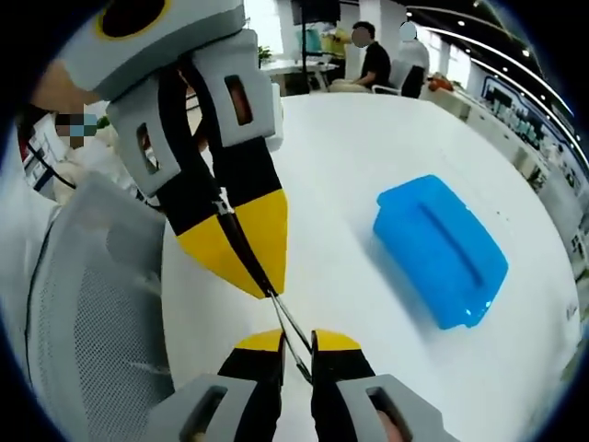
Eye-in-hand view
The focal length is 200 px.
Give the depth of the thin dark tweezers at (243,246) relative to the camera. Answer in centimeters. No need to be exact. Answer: Roughly 8 cm.
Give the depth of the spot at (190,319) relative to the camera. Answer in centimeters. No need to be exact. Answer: Roughly 17 cm.
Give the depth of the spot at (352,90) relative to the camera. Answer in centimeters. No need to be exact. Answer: Roughly 139 cm.
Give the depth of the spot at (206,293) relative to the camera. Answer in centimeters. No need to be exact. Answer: Roughly 19 cm.
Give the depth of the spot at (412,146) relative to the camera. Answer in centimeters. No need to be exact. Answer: Roughly 34 cm.
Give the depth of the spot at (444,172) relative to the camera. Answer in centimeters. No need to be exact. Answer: Roughly 29 cm.
